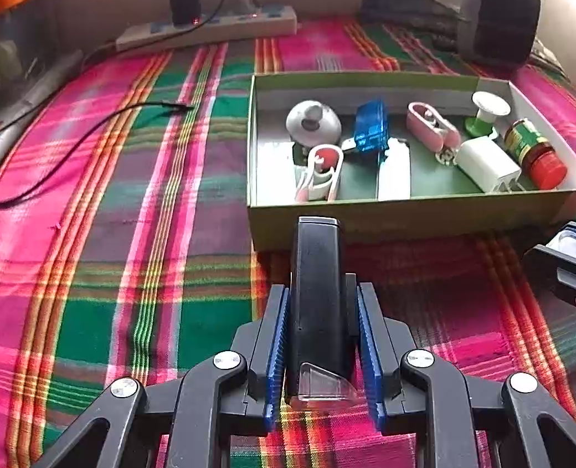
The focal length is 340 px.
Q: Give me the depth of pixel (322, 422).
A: 13.1 centimetres
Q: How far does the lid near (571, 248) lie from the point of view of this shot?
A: 12.0 centimetres
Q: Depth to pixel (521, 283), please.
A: 16.6 centimetres
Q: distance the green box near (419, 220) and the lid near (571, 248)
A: 8.3 centimetres
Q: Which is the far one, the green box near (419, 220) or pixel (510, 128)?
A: pixel (510, 128)
